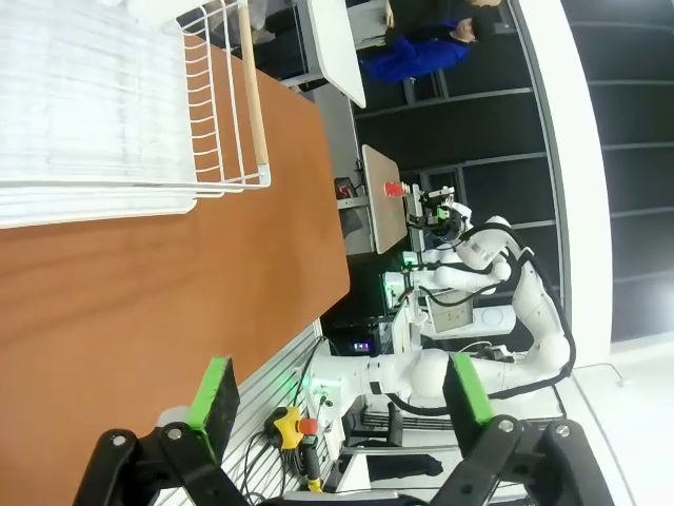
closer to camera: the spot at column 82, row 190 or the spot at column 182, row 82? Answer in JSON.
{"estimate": "spot at column 82, row 190"}
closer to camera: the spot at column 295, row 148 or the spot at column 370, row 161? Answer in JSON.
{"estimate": "spot at column 295, row 148"}
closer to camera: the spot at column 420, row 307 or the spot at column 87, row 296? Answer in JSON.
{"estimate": "spot at column 87, row 296"}
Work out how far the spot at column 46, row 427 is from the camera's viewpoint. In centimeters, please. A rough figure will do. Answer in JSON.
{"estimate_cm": 26}
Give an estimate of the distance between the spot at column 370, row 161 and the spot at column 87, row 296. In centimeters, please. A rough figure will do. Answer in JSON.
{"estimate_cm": 201}
